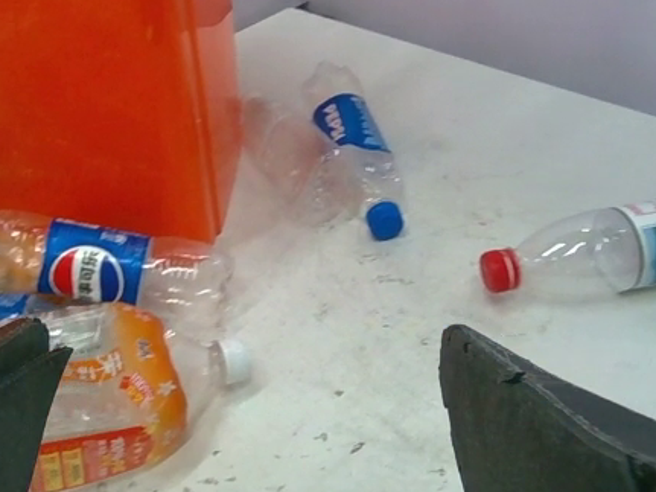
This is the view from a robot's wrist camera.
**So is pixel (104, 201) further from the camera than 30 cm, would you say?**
Yep

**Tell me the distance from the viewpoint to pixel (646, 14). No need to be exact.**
I'd say 72 cm.

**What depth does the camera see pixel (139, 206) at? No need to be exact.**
It's roughly 52 cm from the lens.

